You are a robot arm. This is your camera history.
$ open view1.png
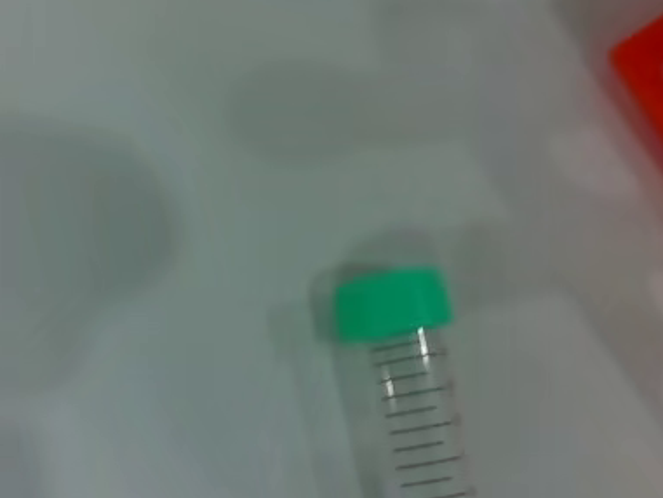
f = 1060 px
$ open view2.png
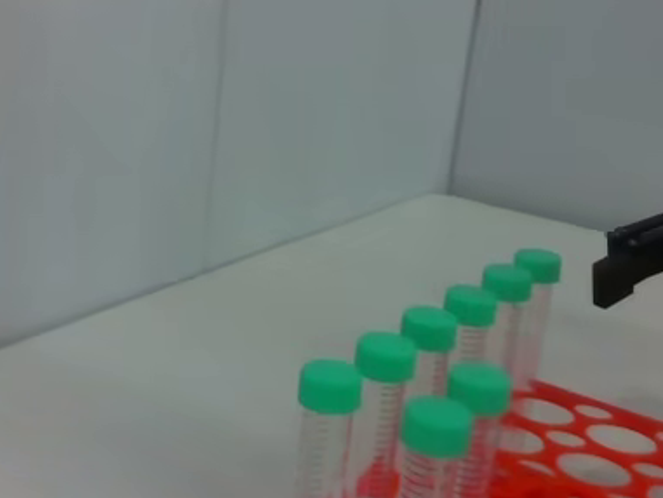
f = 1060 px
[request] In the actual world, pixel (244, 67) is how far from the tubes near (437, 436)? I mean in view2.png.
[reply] 0.458m
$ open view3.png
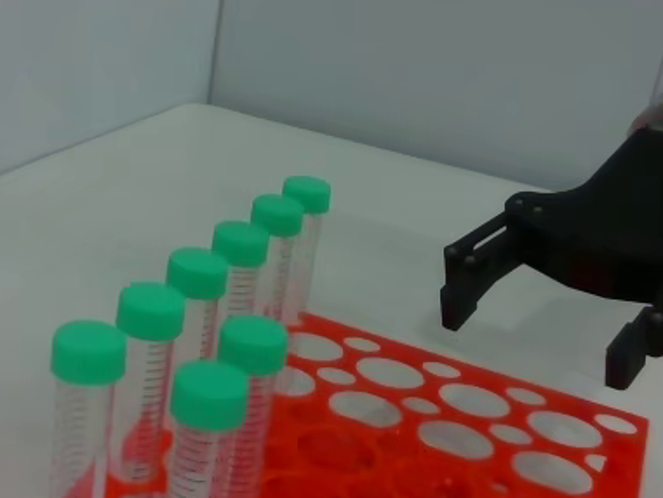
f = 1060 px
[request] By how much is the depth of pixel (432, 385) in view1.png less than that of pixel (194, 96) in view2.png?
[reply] 0.494m
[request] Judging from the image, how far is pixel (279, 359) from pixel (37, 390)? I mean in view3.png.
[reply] 0.202m
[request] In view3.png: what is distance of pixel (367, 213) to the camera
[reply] 0.779m
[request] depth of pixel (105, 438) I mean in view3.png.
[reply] 0.297m
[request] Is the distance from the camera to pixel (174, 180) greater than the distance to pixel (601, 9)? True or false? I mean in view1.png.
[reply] false
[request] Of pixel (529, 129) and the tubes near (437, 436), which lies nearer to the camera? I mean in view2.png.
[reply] the tubes near (437, 436)
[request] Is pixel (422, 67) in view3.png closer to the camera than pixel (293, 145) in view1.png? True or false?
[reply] false
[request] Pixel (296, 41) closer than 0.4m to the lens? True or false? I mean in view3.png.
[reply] false
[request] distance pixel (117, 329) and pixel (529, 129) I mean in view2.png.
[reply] 0.500m
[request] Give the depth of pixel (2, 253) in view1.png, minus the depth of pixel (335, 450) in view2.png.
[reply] -0.155m
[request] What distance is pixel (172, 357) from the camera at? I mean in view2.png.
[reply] 0.609m
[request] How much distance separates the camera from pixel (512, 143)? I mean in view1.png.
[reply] 0.225m
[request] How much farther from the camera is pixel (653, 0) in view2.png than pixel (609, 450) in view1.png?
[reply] 0.704m
